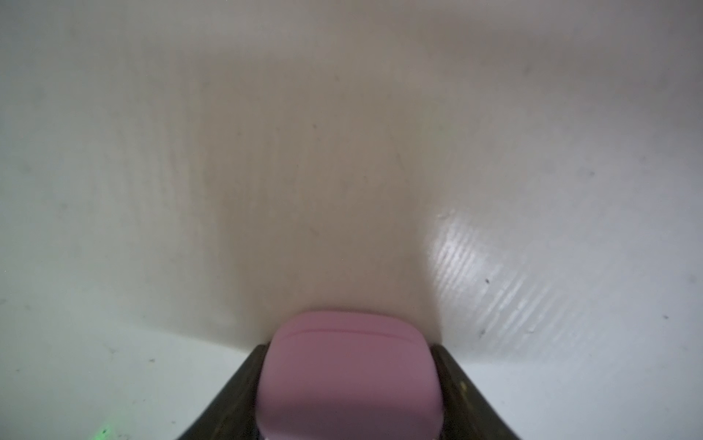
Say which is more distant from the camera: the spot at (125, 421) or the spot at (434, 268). spot at (125, 421)
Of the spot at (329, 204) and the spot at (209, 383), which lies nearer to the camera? spot at (329, 204)
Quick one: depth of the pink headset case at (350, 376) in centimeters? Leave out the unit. 6.8
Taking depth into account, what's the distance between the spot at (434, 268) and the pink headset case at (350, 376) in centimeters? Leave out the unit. 3.9
